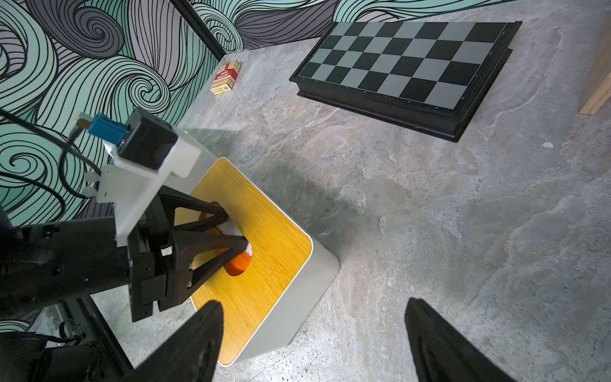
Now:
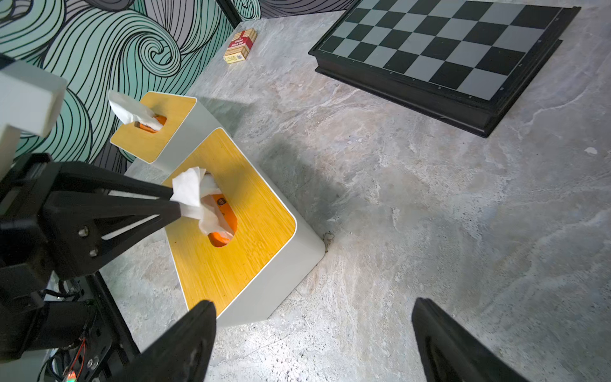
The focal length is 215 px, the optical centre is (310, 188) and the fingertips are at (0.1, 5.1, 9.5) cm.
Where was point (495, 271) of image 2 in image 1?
[477, 265]
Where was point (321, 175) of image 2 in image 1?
[311, 192]
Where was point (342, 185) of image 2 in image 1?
[331, 199]
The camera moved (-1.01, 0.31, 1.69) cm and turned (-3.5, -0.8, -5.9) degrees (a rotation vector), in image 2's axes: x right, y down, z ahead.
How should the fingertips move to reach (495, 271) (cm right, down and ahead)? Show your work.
Match in image 1: (477, 265)
Lens distortion: small
Corrected for the turn = (477, 265) rotated by (3.5, 0.8, 5.9) degrees = (470, 268)
Disparity in x = 470 - 495 = -25 px
Pixels from centre = 470 - 310 = 160 px
Depth = (focal length × move right - pixels from centre × move ahead) / disparity = (215 × (-1.01) - 160 × 1.69) / (-25) = (-217.15 - 270.4) / (-25) = -487.55 / (-25) = 19.5 cm
Right of the camera ≈ 16.8 cm
Down from the camera ≈ 7.0 cm
From the fingertips = (right, down, depth) - fingertips = (16.8, 7.0, 19.5) - (0.1, 5.1, 9.5) = (16.7, 1.9, 10.0) cm
Would the fingertips close on that exact spot? no
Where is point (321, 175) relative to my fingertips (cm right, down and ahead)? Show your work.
Match in image 1: (311, 192)
Lens distortion: small
Corrected for the turn = (311, 192) rotated by (3.5, 0.8, 5.9) degrees = (314, 179)
Disparity in x = 314 - 321 = -7 px, too small to triangulate
Depth ≈ 31.4 cm
Right of the camera ≈ 1.6 cm
Down from the camera ≈ -1.7 cm
From the fingertips = (right, down, depth) - fingertips = (1.6, -1.7, 31.4) - (0.1, 5.1, 9.5) = (1.5, -6.8, 21.9) cm
Would the fingertips close on that exact spot? no
